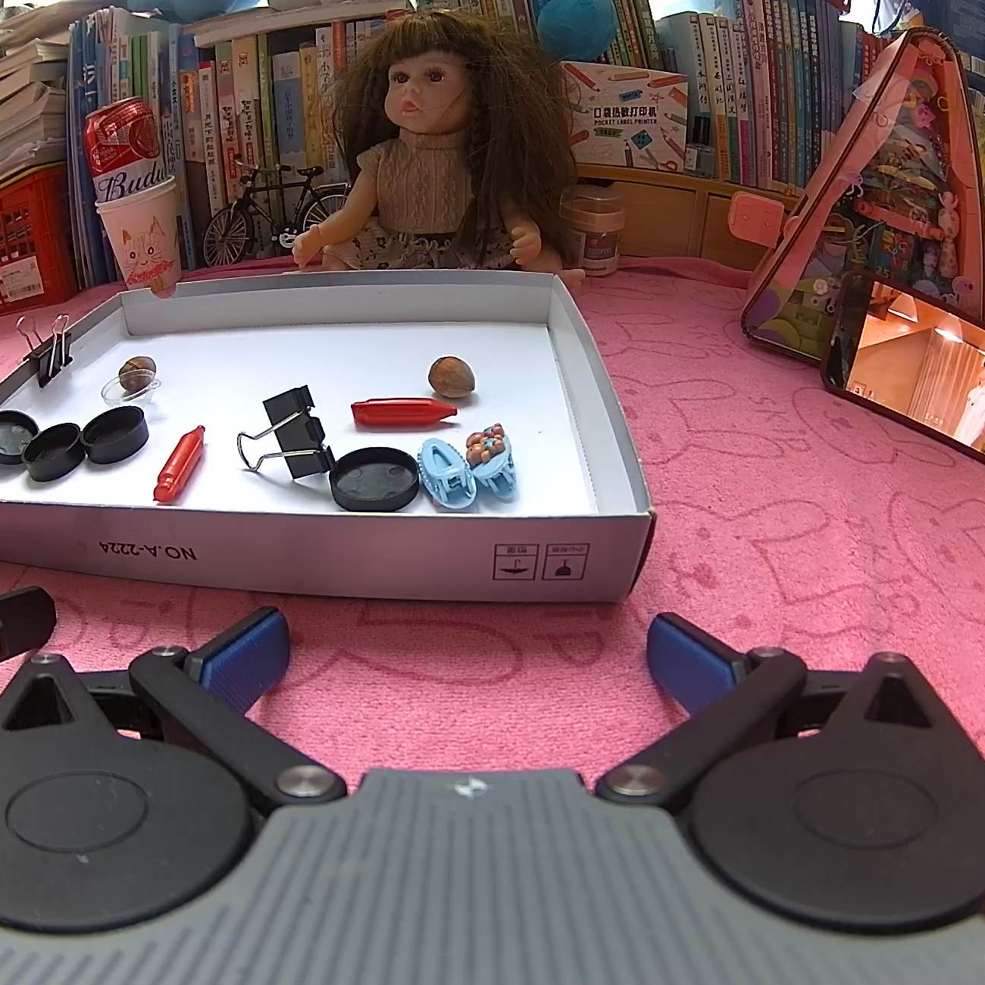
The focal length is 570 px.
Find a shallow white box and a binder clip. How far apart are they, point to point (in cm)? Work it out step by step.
Shallow white box: pixel (355, 336), depth ~ 32.1 cm
Binder clip: pixel (300, 433), depth ~ 20.2 cm
Offset in the image plane ~ 6.8 cm
Depth offset = 32.1 - 20.2 = 11.9 cm
Straight-line distance = sqrt(offset in the image plane**2 + depth offset**2) = sqrt(6.8**2 + 11.9**2) = 13.7 cm
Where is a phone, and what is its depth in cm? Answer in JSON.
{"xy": [906, 357], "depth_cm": 26.0}
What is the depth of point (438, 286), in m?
0.330
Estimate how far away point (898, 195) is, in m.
0.244
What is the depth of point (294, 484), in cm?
21.1
